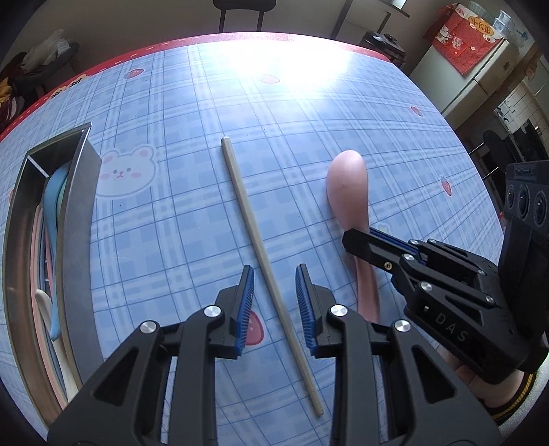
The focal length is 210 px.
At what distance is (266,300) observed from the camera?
12.8cm

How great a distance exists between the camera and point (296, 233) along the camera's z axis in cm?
14.9

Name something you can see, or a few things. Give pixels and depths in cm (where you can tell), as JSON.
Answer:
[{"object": "metal tray", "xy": [73, 219]}, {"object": "beige chopstick", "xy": [264, 260], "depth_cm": 13.5}]

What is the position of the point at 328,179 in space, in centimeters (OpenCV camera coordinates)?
(4.1, -3.0, 15.3)

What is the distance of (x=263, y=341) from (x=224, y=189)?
0.355 ft

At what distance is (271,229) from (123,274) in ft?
0.360

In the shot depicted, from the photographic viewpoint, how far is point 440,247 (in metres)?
0.124

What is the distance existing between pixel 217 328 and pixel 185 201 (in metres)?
0.097

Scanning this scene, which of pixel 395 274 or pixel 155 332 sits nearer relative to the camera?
pixel 155 332

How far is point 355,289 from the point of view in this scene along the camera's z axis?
0.143 m

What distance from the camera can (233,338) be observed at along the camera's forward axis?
0.067 meters

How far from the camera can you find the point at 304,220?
6.05 inches

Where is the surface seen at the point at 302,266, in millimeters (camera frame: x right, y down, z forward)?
(15, 25, 115)

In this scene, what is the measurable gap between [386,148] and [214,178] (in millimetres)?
189

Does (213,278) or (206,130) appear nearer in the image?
(213,278)

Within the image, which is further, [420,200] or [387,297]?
[420,200]

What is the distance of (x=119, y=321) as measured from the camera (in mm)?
101

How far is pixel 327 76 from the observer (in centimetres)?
24.1
